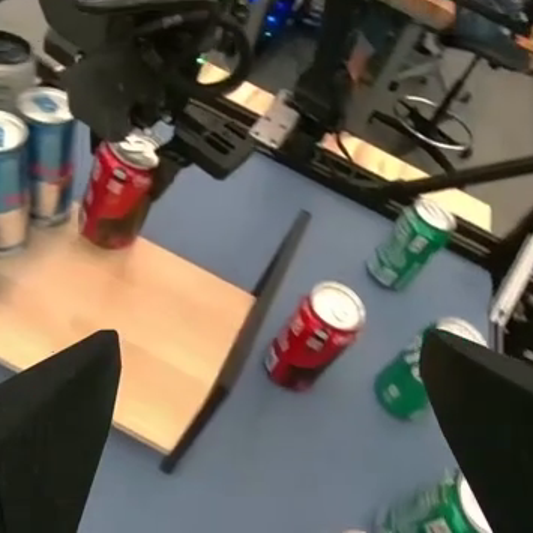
Say whether the arm needs to shift left or right to align with the slim blue can at (44,99). left
camera image wise should i go up or down to be aiming at the slim blue can at (44,99) up
Is 24 cm more than the distance from the fingertips to the red can at (323,328)? (yes/no) no
What forward advance puts the fingertips level with the slim blue can at (44,99)? No need to be exact. about 37 cm
